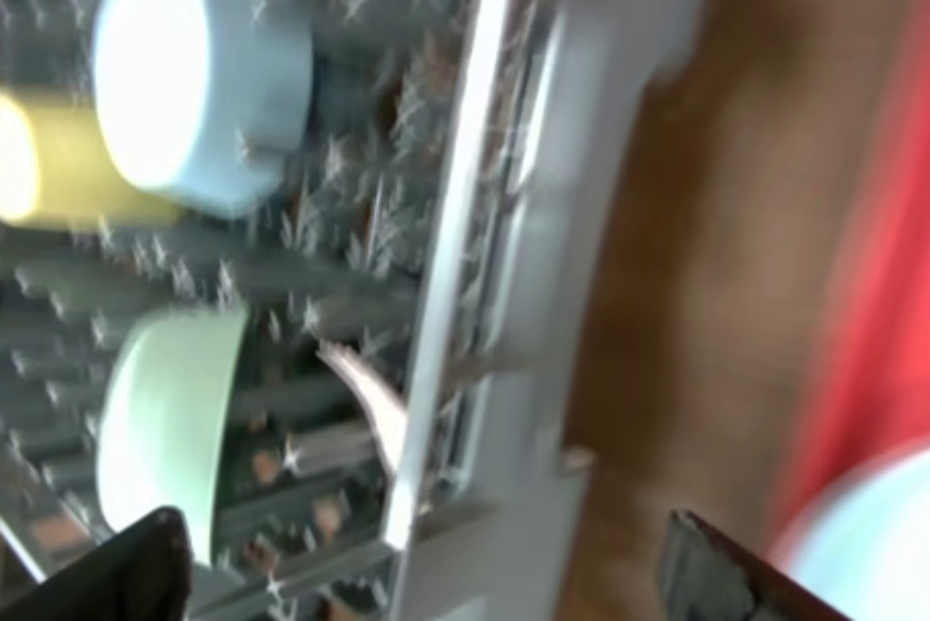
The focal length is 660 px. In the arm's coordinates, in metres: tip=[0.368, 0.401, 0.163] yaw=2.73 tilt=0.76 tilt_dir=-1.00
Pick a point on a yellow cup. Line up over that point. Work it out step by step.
Yellow cup: pixel (51, 186)
Where the gripper would land: (729, 387)
Offset right in the picture ≈ -0.274 m
Offset up in the picture ≈ 0.077 m
Picture right, in the arm's axes = (cos(yaw), sin(yaw)) = (cos(2.73), sin(2.73)) = (-0.916, 0.400)
Picture up, in the arm's axes = (-sin(yaw), cos(yaw)) = (-0.400, -0.916)
Move = offset right · picture right + offset up · picture up = -0.274 · (-0.916, 0.400) + 0.077 · (-0.400, -0.916) = (0.220, -0.180) m
Goal = tip + move = (0.368, 0.401) + (0.220, -0.180) = (0.588, 0.221) m
Distance to move = √(0.220² + (-0.180)²) = 0.284 m
Lined up before the move (within 0.02 m)? 0.284 ≥ 0.02, so no
